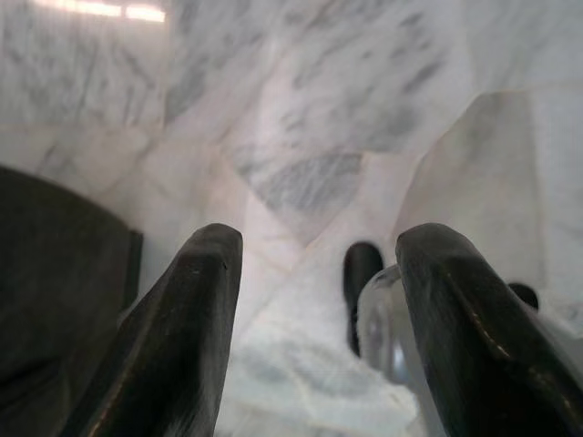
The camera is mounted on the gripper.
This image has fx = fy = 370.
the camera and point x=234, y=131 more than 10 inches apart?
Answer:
Yes.
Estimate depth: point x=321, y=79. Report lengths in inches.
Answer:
About 25.2 inches.
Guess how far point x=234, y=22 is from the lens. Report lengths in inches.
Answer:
About 25.7 inches.
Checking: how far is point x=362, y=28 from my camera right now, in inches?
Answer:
About 25.1 inches.
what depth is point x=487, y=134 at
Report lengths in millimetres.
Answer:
About 624 millimetres.
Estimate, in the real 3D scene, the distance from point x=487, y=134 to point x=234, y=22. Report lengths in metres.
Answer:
About 0.478 metres.
